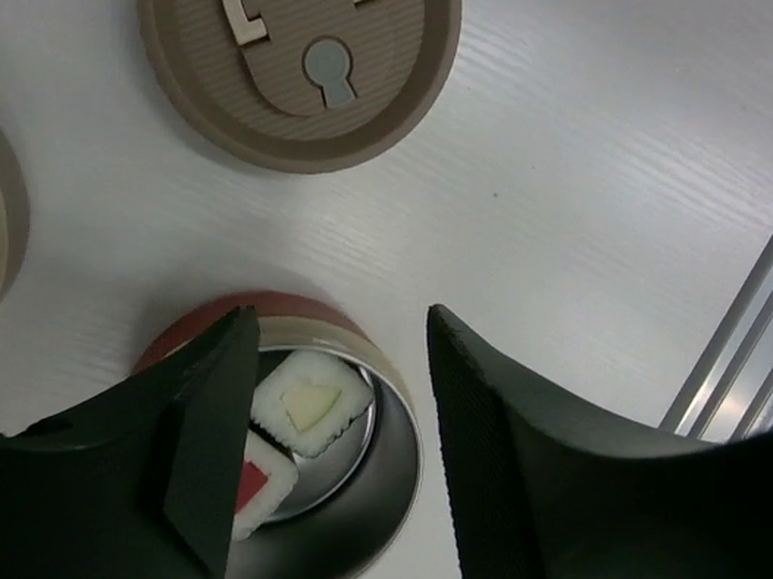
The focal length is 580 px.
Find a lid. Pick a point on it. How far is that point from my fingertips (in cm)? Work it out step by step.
Where the fingertips would meet: pixel (337, 320), depth ≈ 14.9 cm
Lid: pixel (301, 16), depth ≈ 20.1 cm
Forward = object depth − fingertip depth = 20.1 − 14.9 = 5.2 cm
Right of the fingertips ≈ -1.2 cm
Down from the fingertips ≈ -10.0 cm
Straight-line distance = √(forward² + right² + down²) = √(5.2² + (-1.2)² + (-10.0)²) = 11.3 cm
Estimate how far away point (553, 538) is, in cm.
5.9
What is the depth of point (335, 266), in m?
0.242
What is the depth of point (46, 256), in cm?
21.4
